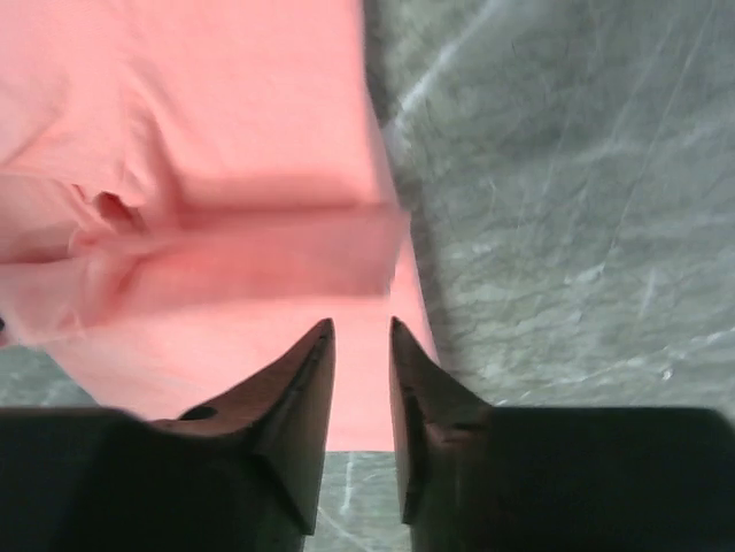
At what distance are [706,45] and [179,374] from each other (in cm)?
27.2

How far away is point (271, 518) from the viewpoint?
0.070 m

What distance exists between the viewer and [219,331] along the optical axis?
221mm

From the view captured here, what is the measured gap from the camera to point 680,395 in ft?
0.786

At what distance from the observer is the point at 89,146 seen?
0.170m

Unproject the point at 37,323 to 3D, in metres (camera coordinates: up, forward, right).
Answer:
(-0.023, 0.206, -0.156)

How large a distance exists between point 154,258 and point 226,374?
0.083 meters

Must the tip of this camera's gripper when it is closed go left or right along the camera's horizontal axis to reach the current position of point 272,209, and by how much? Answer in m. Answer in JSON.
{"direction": "left", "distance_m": 0.037}

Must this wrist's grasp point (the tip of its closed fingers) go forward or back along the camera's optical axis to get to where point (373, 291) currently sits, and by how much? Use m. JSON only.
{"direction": "forward", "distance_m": 0.028}

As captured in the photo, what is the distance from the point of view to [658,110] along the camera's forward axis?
0.492 feet

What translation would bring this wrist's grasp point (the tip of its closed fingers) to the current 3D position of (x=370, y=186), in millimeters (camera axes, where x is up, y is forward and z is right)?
(51, 21, 3)

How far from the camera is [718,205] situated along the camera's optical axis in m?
0.168

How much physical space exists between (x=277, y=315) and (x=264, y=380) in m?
0.112

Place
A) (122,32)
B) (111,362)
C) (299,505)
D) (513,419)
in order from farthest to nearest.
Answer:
(111,362)
(122,32)
(299,505)
(513,419)

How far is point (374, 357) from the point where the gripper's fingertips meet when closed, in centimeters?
8.3

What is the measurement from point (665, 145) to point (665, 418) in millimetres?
157

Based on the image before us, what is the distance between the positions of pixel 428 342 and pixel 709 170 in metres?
0.137

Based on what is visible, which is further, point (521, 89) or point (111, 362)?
point (111, 362)

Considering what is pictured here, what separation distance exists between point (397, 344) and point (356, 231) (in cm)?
6.8

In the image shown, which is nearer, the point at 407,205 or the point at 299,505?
the point at 299,505

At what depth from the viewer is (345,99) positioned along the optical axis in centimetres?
15.0

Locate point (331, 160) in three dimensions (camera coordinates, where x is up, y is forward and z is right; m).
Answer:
(0.041, 0.164, -0.016)

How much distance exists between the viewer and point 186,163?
17.4 centimetres

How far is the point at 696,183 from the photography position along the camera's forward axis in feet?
0.539

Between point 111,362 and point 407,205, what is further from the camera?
point 111,362

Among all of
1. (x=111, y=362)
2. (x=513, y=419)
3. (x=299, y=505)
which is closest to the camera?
(x=513, y=419)

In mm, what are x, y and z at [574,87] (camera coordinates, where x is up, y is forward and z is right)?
(62, 149, 66)
